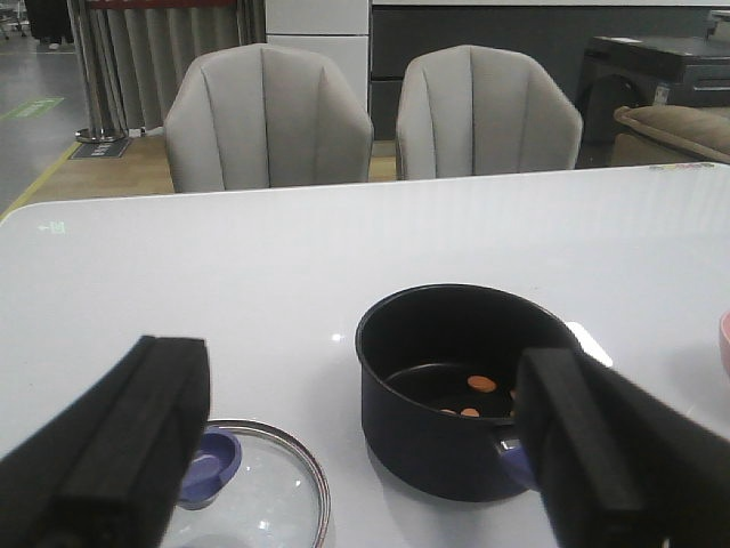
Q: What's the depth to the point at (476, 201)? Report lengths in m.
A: 0.906 meters
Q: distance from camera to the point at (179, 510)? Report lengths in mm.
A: 390 millimeters
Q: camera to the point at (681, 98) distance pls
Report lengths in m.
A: 1.938 meters
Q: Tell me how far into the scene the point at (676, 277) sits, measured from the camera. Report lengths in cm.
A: 68.9 centimeters
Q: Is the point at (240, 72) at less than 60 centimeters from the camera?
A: no
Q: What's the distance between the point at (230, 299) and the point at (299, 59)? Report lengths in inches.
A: 35.4 inches
